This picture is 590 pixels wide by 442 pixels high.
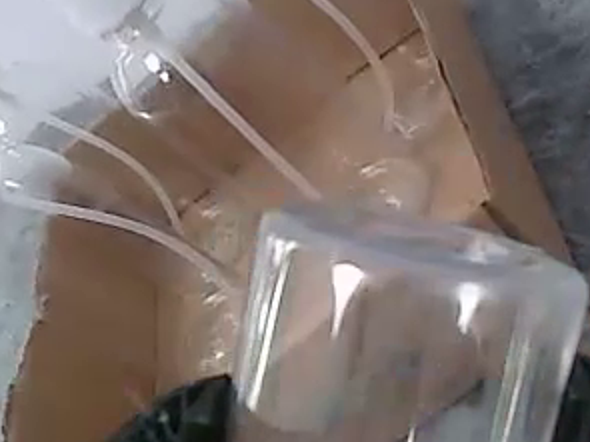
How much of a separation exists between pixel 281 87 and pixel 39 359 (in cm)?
12.9

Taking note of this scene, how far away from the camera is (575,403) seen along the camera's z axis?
0.383 feet

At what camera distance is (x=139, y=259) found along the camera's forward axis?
0.344 meters

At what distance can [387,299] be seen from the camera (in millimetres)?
116

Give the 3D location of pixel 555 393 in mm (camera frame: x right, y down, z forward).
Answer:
(34, 23, 117)

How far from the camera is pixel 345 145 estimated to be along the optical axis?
1.065 ft

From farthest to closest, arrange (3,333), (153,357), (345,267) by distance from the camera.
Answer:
(3,333) → (153,357) → (345,267)

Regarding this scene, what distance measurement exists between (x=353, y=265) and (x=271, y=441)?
0.084 ft

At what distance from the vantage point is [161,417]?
4.49 inches

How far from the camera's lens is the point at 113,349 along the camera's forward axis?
31.0 centimetres

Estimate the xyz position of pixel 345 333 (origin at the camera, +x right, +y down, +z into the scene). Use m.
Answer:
(0.006, 0.015, 0.117)

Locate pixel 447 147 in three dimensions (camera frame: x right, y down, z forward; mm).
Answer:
(48, -24, 284)

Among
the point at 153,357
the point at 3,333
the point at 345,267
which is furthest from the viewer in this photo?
the point at 3,333

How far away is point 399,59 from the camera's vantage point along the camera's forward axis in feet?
1.063

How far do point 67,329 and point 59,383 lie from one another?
2.0 cm

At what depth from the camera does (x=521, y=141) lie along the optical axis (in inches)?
10.15

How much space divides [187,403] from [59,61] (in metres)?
0.423

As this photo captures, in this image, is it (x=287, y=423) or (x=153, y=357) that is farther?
(x=153, y=357)

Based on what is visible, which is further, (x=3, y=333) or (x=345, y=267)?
(x=3, y=333)

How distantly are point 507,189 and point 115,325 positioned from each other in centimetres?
16.2

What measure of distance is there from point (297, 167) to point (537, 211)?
0.135 meters

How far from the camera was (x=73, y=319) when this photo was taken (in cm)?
30.3
